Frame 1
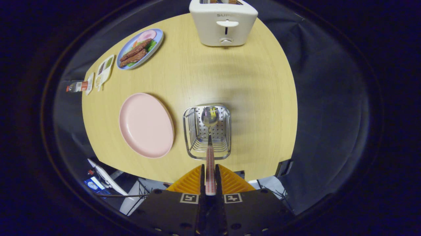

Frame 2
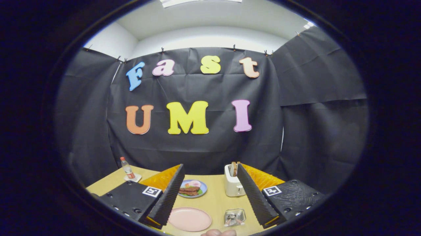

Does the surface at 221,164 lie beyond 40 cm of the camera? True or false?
True.
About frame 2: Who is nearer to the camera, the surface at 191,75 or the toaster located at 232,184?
The toaster located at 232,184.
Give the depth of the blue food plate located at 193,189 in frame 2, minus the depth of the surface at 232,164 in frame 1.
20.9 cm.
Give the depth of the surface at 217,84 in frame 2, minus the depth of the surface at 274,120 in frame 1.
61.1 cm.
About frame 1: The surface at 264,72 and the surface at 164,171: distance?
47.7 cm.
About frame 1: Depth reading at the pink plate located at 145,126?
26.5 cm.
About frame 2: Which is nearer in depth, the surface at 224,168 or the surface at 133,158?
The surface at 224,168.
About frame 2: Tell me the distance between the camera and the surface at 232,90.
86.8 cm.
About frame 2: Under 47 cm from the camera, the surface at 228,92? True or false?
False.
